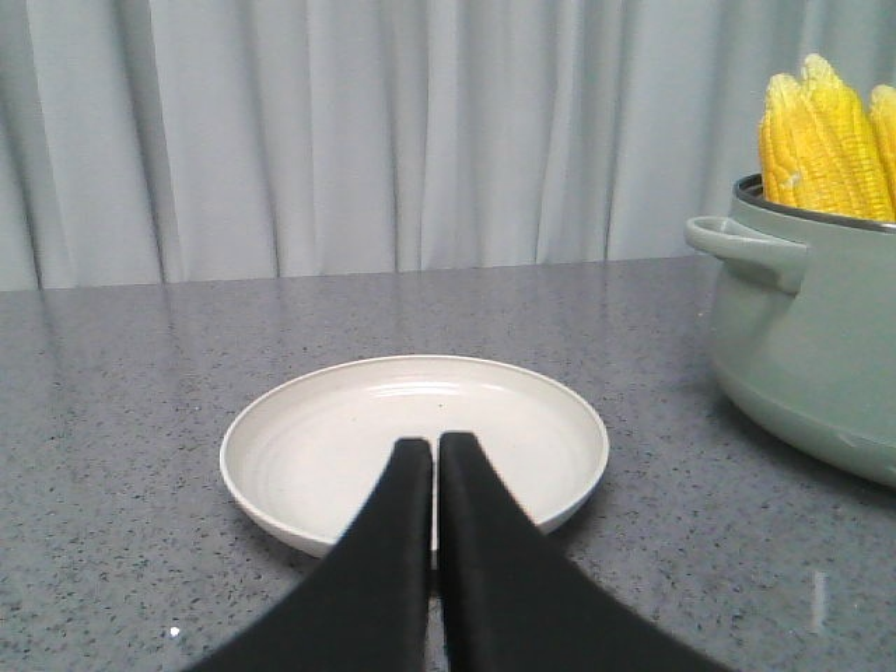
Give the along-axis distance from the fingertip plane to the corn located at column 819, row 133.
31.1 cm.
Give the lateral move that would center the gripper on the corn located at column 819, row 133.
23.0 cm to the right.
